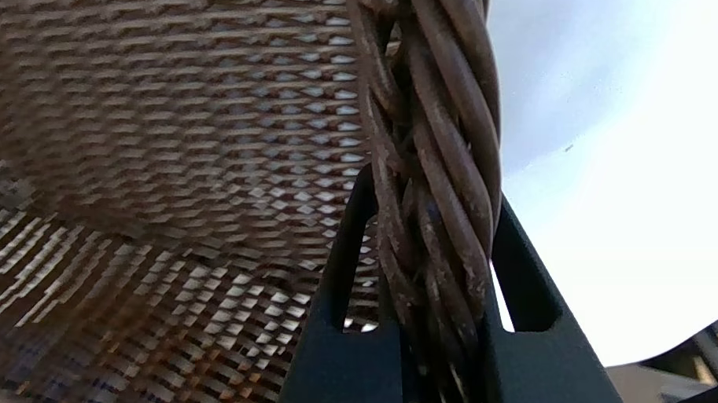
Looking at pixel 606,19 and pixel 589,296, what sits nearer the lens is pixel 606,19.
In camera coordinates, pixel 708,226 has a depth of 25 centimetres.
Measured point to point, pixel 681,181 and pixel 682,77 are 5 centimetres apart.
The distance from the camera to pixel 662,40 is 21 centimetres.
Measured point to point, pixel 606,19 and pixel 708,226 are 12 centimetres apart.
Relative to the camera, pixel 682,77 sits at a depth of 22 centimetres.
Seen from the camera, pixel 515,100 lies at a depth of 24 centimetres.
